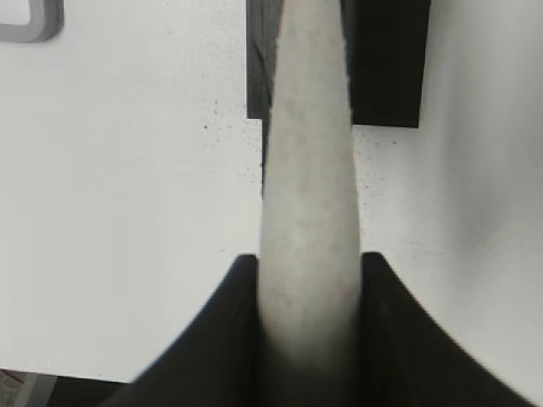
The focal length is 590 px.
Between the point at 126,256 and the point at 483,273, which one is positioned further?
the point at 126,256

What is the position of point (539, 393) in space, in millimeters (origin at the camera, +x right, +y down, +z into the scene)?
(141, 100, 306)

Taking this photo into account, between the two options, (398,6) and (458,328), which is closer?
(398,6)

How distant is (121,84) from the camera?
0.283 metres

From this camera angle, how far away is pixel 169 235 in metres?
0.309

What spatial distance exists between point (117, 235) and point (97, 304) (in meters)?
0.045

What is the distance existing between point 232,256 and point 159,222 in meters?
0.041

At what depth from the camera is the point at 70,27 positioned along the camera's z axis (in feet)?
0.908

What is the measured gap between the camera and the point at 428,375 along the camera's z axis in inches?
2.99

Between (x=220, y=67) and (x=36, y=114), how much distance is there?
0.313 feet

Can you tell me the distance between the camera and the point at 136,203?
1.003 feet

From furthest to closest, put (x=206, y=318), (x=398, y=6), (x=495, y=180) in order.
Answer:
1. (x=495, y=180)
2. (x=398, y=6)
3. (x=206, y=318)

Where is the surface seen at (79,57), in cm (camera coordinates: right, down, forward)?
(-8.9, -6.8, 28.1)

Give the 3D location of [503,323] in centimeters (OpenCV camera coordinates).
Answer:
(11.8, 6.1, 29.4)

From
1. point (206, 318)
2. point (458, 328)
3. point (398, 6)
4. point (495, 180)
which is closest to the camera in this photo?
point (206, 318)

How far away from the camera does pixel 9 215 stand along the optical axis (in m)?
0.321

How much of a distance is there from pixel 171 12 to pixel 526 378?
254 millimetres

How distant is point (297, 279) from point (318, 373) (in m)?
0.015

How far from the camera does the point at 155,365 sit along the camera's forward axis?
0.272ft

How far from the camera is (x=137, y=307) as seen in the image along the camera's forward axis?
330 millimetres

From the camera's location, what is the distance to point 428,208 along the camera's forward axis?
0.278 m

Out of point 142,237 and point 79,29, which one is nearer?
point 79,29

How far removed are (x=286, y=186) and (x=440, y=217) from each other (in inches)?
7.63
